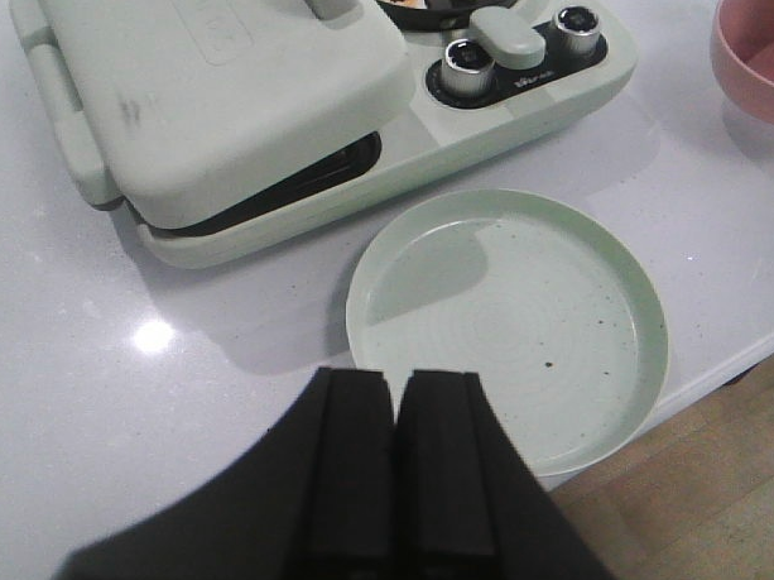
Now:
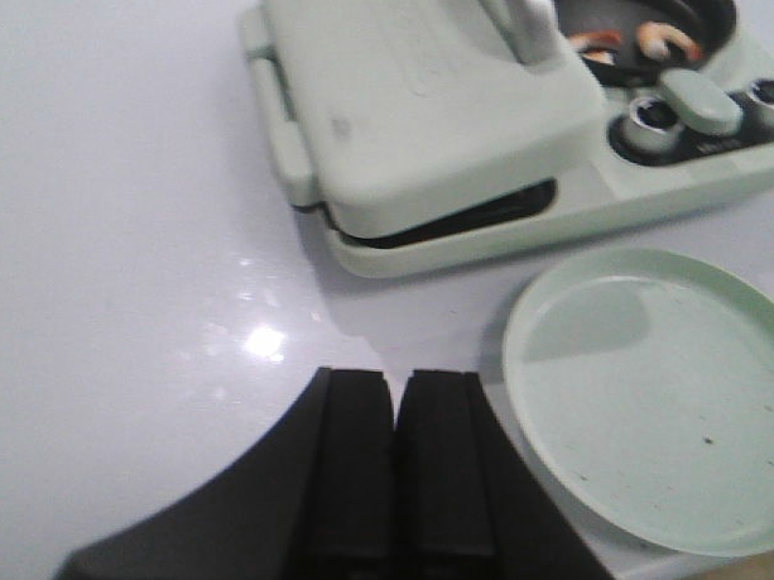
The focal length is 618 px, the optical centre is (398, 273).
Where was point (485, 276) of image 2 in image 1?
[325, 243]
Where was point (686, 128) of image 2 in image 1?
[497, 65]
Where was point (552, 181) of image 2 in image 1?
[375, 136]
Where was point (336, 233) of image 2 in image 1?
[146, 227]
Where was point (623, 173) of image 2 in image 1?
[444, 119]
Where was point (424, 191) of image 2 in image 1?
[228, 168]
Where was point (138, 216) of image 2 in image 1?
out of view
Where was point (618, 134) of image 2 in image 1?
[436, 80]
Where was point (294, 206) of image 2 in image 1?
[95, 205]
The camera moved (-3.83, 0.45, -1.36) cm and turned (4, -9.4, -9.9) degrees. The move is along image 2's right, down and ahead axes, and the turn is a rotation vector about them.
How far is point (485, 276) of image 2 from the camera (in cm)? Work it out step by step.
In image 1: (325, 243)
Lens distortion: small
Without the rotation = (325, 243) rotated by (-4, 9.4, 9.9) degrees = (429, 283)
Parallax in x = 429 - 485 = -56 px
Pixels from centre = 429 - 398 = 31 px
Depth = (focal length * move right - pixels from centre * move ahead) / parallax = (618 * (-3.83) - 31 * (-1.36)) / (-56) = (-2366.94 - (-42.16)) / (-56) = -2324.78 / (-56) = 41.5 cm
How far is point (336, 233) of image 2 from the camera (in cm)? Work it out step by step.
In image 1: (146, 227)
Lens distortion: small
Without the rotation = (146, 227) rotated by (-4, 9.4, 9.9) degrees = (265, 239)
Parallax in x = 265 - 336 = -71 px
Pixels from centre = 265 - 398 = -133 px
Depth = (focal length * move right - pixels from centre * move ahead) / parallax = (618 * (-3.83) - (-133) * (-1.36)) / (-71) = (-2366.94 - 180.88) / (-71) = -2547.82 / (-71) = 35.9 cm
